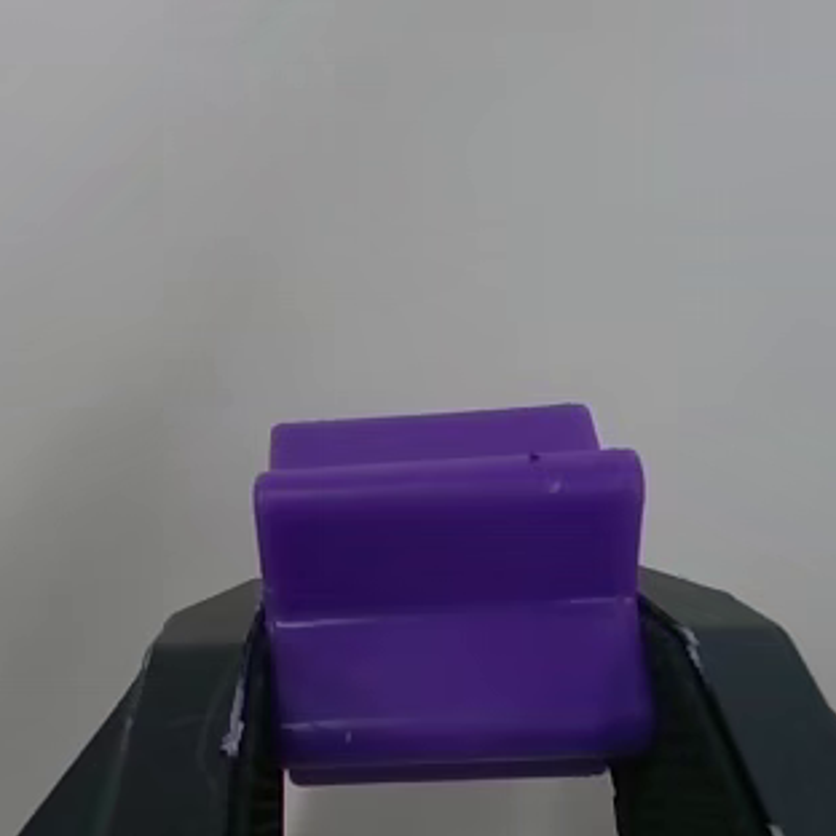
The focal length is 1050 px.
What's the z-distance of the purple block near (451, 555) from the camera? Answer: 8.2 cm
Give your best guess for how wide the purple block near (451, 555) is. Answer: 2.9 cm
